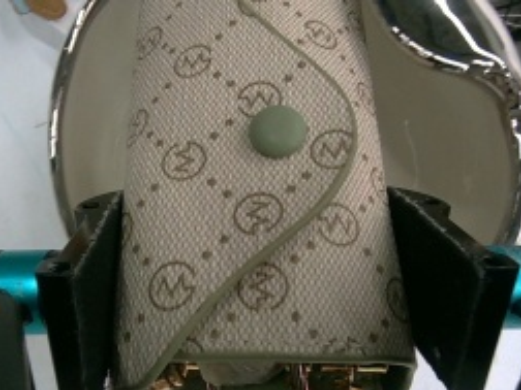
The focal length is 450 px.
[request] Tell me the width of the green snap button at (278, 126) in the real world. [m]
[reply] Just about 0.012 m.
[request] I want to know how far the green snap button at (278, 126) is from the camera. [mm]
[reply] Maybe 94 mm.
